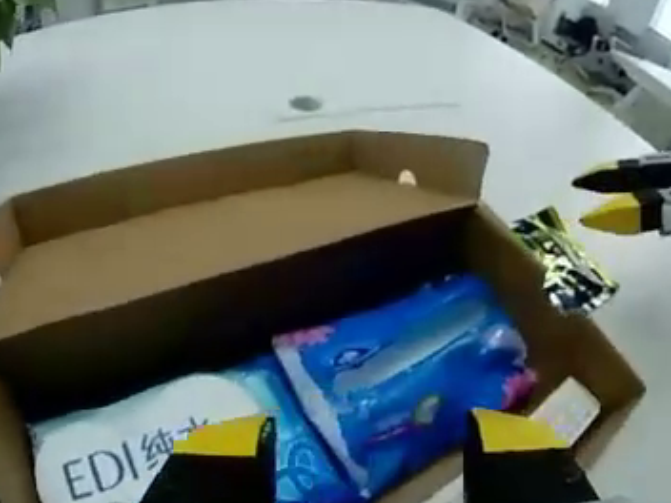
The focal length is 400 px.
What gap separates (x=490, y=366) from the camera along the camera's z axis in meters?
0.202

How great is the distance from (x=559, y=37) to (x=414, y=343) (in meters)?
4.780

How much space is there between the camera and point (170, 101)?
43.5 centimetres

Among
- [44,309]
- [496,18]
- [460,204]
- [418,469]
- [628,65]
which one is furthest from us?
[496,18]

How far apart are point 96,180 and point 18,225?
0.241 ft

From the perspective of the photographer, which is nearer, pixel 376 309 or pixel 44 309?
pixel 44 309

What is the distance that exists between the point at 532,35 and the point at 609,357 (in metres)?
3.542

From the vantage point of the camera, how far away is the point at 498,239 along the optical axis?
0.221 metres

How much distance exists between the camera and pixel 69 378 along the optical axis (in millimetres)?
156

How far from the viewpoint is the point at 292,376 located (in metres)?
0.187

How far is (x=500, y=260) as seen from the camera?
0.223 meters

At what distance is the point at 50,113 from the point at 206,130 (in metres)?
0.231

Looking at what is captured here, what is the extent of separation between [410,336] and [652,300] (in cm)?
31.6

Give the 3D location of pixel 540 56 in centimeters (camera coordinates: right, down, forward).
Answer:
(215.1, -207.3, 352.8)

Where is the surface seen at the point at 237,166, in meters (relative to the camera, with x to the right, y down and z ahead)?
(-0.078, -0.067, 0.309)

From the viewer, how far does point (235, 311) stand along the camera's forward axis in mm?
187

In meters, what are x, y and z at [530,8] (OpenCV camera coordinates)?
(1.591, -2.013, 2.617)

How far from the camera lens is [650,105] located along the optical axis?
5.620 ft

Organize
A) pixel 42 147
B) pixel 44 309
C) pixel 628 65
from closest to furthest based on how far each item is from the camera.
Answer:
pixel 44 309 → pixel 42 147 → pixel 628 65

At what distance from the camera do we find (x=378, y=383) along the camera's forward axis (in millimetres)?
172

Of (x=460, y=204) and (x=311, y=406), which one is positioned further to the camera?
(x=460, y=204)

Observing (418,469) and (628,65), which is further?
(628,65)

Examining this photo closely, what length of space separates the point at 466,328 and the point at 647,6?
17.158ft
